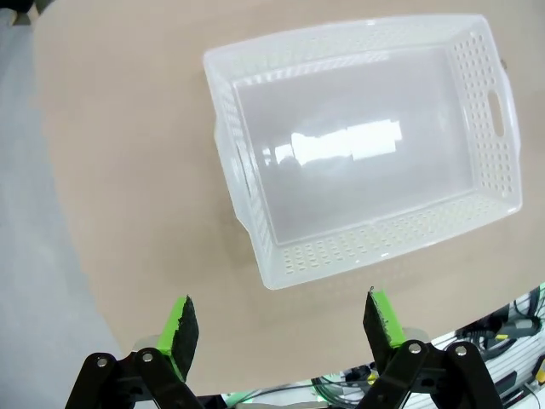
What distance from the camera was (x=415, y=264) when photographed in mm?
342

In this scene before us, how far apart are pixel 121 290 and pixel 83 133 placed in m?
0.197

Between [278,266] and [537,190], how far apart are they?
388mm

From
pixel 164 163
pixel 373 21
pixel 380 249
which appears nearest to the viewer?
pixel 373 21

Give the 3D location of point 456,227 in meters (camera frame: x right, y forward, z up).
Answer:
(0.179, 0.263, -0.018)

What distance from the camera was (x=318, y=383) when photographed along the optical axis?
0.519 m

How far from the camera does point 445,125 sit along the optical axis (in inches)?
12.18

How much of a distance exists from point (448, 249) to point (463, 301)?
0.090 metres

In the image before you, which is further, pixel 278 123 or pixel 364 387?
pixel 364 387

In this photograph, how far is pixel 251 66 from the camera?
270mm

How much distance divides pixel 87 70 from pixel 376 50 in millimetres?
333

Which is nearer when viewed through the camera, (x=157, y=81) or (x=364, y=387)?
(x=157, y=81)

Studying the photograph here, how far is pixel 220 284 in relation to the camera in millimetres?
344

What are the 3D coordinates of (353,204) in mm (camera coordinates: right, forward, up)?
(89, 327, 5)

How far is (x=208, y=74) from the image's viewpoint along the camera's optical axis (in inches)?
8.99

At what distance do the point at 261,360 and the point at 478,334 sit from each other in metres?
0.462

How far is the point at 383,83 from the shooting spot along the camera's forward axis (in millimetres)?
301

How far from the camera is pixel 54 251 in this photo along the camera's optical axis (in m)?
0.987

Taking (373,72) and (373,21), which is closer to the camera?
(373,21)

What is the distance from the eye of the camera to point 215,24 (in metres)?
0.287

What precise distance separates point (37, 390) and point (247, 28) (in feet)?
6.742

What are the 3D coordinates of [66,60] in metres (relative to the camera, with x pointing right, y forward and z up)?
(-0.253, 0.288, 0.184)

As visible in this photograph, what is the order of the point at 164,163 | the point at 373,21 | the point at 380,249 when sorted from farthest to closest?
the point at 164,163, the point at 380,249, the point at 373,21
